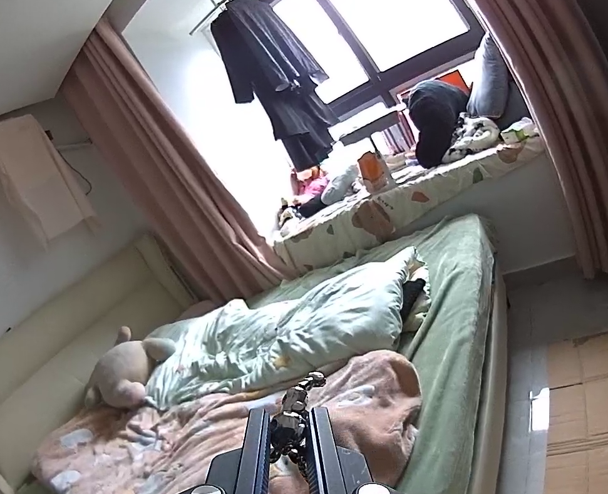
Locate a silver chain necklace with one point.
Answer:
(293, 406)

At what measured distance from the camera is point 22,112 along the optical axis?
6.656 ft

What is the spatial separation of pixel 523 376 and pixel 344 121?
208.3 centimetres

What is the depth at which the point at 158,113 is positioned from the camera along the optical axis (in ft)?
6.568

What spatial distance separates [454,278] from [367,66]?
1883 mm

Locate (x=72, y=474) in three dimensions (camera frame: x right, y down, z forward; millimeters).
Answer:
(-841, 781, 1023)

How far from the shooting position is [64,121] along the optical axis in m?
2.315

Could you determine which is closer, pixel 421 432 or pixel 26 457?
pixel 421 432

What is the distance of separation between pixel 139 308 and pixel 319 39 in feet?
7.226

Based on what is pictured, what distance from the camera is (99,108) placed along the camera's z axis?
6.772 ft

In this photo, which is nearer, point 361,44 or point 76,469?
point 76,469

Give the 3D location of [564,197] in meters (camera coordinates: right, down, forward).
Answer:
(0.997, -0.241, 1.243)

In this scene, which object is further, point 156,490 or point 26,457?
point 26,457

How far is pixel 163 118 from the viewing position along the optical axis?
2.009 meters

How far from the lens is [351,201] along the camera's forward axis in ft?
6.669

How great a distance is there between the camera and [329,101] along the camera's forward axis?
266.5 centimetres

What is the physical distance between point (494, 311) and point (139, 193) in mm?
2098

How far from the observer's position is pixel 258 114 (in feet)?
8.673
